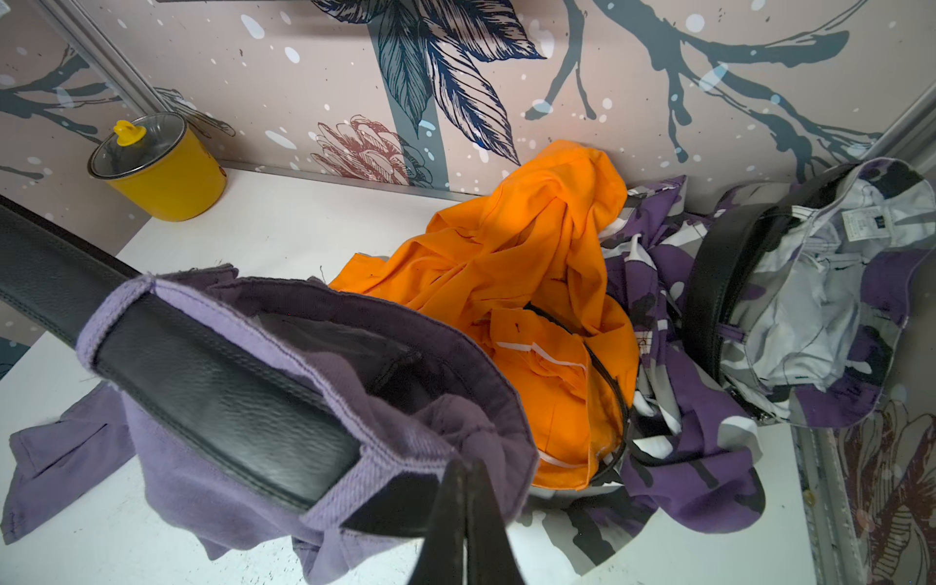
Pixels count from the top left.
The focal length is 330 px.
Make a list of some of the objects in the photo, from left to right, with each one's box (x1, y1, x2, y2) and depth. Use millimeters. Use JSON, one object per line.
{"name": "yellow container", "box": [88, 113, 227, 221], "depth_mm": 564}
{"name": "orange pants", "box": [331, 141, 639, 489], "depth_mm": 431}

